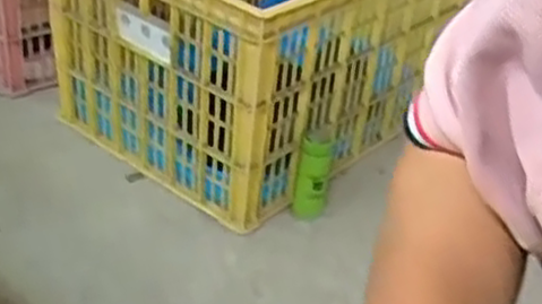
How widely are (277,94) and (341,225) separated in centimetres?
31.3

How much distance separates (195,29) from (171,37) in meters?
0.06

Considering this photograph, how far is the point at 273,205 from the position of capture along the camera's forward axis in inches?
68.10

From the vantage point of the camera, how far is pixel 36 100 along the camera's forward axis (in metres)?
2.21

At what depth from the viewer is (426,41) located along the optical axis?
1.98 metres

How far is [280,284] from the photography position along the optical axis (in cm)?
152.7

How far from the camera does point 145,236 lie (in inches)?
68.52

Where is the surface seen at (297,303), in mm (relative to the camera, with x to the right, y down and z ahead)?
(48, 281, 1528)

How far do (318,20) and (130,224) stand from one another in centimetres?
59.6

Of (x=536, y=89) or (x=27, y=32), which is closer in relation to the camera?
(x=536, y=89)

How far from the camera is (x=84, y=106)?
6.657 ft

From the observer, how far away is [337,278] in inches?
62.85

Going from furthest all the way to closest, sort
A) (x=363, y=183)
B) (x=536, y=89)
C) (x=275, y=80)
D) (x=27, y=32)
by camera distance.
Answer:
(x=27, y=32), (x=363, y=183), (x=275, y=80), (x=536, y=89)

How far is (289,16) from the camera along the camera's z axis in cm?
145.0

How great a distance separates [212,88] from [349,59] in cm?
32.0

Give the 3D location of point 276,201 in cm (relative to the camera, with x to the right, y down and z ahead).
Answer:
(1.2, 10.5, 173.2)

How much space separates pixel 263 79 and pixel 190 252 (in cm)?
43.1

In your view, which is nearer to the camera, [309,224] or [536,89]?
[536,89]

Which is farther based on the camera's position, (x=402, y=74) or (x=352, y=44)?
(x=402, y=74)

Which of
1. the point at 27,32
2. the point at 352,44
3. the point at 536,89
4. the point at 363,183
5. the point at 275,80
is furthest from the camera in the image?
the point at 27,32

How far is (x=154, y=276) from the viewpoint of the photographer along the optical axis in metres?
1.68

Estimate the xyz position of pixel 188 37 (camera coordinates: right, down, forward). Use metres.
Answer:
(-0.161, -0.223, 1.598)

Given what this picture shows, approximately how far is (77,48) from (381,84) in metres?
0.72
